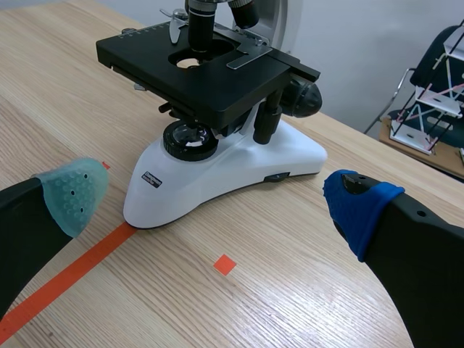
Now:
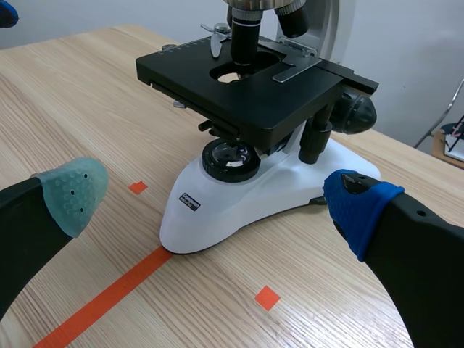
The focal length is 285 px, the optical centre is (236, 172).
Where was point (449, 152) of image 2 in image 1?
[393, 136]
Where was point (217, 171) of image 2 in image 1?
[177, 151]
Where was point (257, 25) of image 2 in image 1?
[212, 16]
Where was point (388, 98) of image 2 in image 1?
[343, 85]
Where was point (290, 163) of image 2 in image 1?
[246, 144]
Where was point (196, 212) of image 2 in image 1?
[158, 189]
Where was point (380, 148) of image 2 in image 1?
[329, 131]
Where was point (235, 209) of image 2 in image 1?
[195, 185]
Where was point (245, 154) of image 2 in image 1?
[204, 134]
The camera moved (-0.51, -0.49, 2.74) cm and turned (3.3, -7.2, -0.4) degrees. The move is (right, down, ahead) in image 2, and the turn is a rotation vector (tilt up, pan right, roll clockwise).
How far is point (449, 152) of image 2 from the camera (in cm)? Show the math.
Same point in image 1: (393, 136)
Lens distortion: small
Corrected for the turn = (393, 136) rotated by (-3.3, 7.2, 0.4) degrees = (443, 152)
Disparity in x = 443 - 449 = -6 px, too small to triangulate
Depth by eye ≈ 93.8 cm
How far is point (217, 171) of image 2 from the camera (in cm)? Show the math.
Same point in image 1: (177, 151)
Lens distortion: small
Corrected for the turn = (177, 151) rotated by (-3.3, 7.2, 0.4) degrees = (214, 167)
Disparity in y = 167 - 171 = -4 px, too small to triangulate
Depth by eye ≈ 29.8 cm
